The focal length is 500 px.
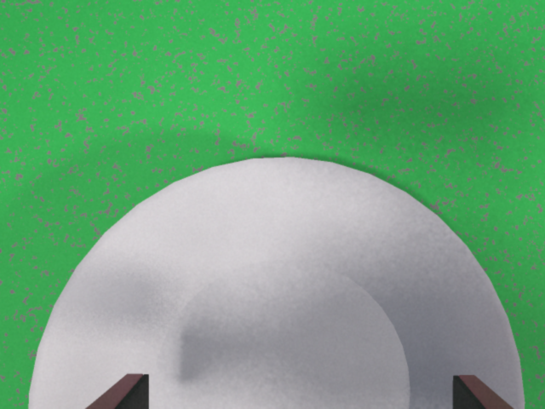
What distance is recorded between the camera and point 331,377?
0.634 feet

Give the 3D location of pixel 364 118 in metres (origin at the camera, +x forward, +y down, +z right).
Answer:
(0.214, -0.037, 0.039)

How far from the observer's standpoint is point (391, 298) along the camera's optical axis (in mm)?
196

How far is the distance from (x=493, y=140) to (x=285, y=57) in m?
0.097

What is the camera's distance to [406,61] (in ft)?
0.715

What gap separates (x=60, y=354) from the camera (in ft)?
0.597

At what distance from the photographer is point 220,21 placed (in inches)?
8.68

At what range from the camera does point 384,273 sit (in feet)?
0.640

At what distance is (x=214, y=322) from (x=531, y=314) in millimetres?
130

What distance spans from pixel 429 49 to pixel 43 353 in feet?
0.642

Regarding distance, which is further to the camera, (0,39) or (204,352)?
(0,39)

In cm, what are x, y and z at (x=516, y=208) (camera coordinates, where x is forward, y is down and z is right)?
(20.8, 0.2, 10.4)

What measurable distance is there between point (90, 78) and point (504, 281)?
0.632 ft

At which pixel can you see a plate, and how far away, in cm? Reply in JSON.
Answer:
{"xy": [278, 299], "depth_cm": 19.8}

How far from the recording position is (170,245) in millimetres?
193

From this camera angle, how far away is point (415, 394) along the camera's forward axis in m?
0.191
